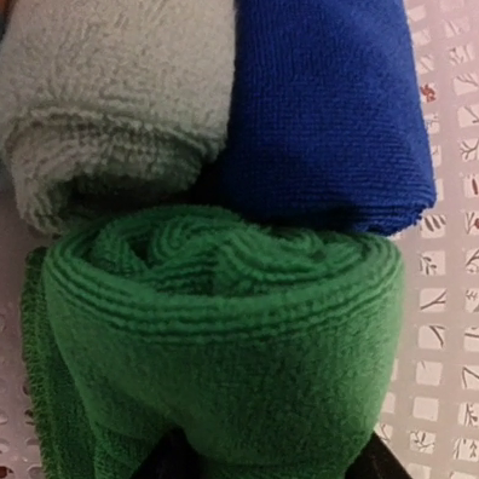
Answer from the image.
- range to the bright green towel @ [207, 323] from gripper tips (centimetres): 5.4
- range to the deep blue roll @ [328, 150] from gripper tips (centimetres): 7.1
